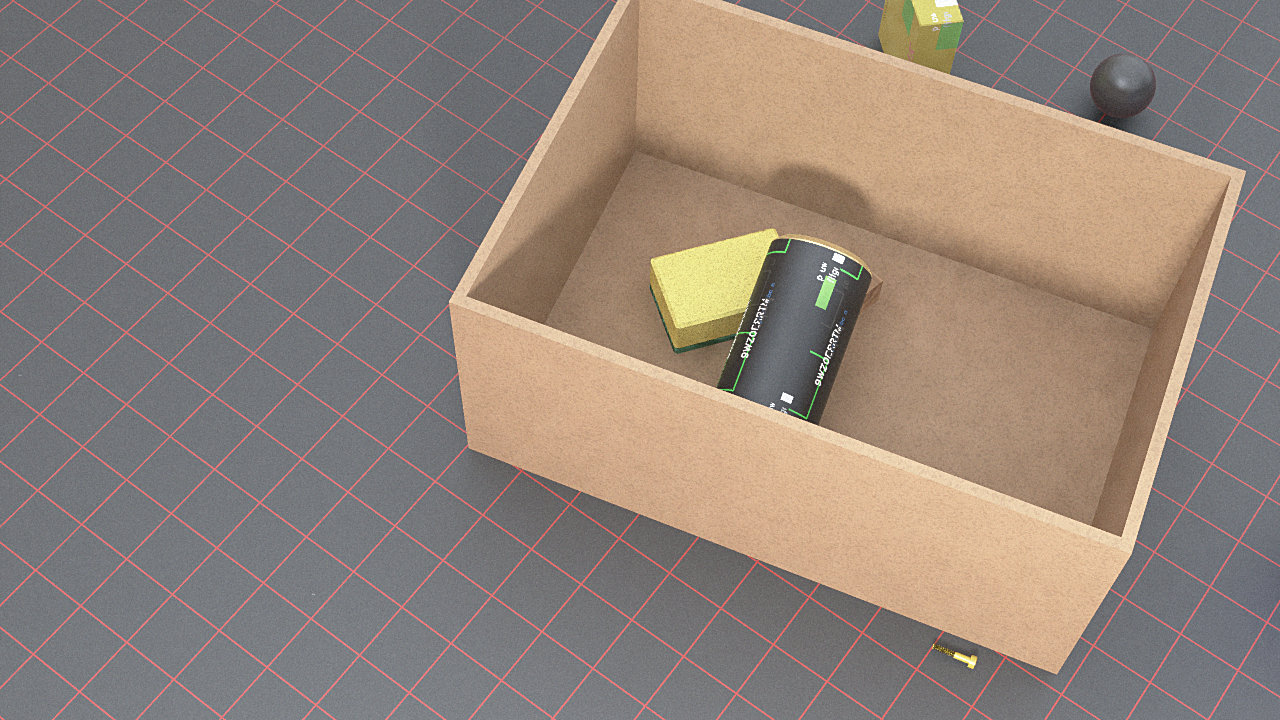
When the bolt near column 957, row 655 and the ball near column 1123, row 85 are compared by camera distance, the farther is the ball.
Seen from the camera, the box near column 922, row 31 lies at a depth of 118.4 cm.
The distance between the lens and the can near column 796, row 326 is 105.9 cm.
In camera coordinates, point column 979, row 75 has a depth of 127.2 cm.
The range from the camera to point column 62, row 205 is 119.9 cm.
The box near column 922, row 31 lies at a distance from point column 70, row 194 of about 58.2 cm.
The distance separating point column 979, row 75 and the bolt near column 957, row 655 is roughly 44.4 cm.
